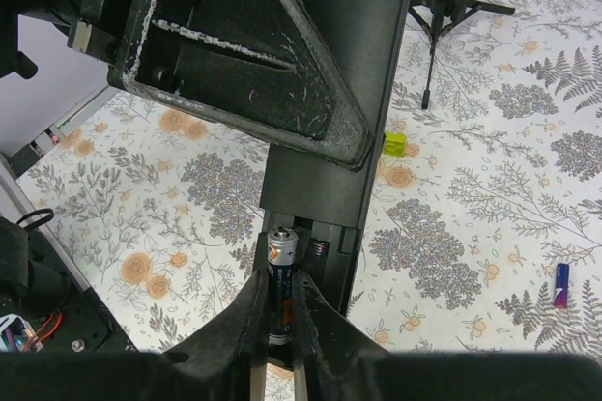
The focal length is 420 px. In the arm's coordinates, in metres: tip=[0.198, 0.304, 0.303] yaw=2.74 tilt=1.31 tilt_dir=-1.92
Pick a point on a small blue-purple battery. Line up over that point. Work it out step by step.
Small blue-purple battery: pixel (560, 275)
Going straight down, the gripper lands at: (279, 279)
Gap right in the image: about 0.211 m
Gap up in the image: about 0.079 m
Image right, in the arm's axes = (cos(yaw), sin(yaw)) = (cos(2.74), sin(2.74)) = (-0.920, 0.391)
Image up, in the arm's axes = (-sin(yaw), cos(yaw)) = (-0.391, -0.920)
Move = gap right * image right + gap up * image up = 0.211 * (-0.920, 0.391) + 0.079 * (-0.391, -0.920) = (-0.225, 0.010) m
New position = tip + move = (0.198, 0.304) + (-0.225, 0.010) = (-0.027, 0.314) m
Distance to move = sqrt((-0.225)^2 + 0.010^2) = 0.225 m
Lined up already (within 0.02 m)? 0.225 >= 0.02, so no
